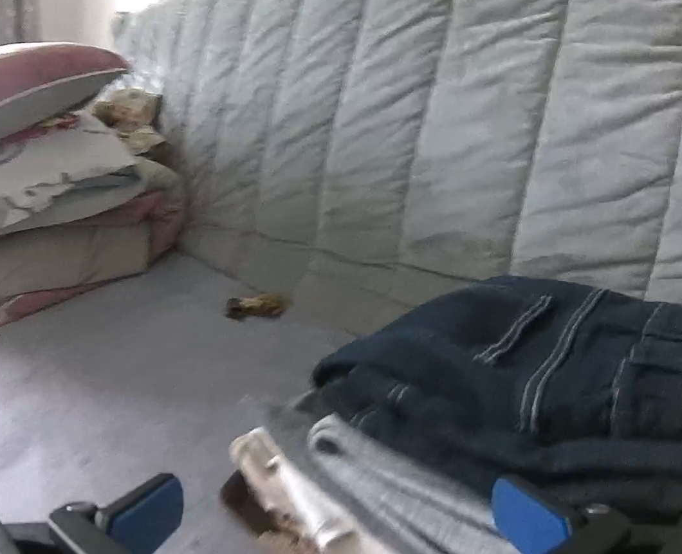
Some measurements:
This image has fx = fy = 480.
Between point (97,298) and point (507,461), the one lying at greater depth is point (97,298).
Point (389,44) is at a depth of 21.6 inches.
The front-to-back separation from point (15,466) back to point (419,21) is 6.3 inches.
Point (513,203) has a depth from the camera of 17.7 inches.
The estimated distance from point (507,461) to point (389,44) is 20.5 inches.
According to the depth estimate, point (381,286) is 22.4 inches from the camera.
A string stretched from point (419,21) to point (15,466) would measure 25.7 inches.
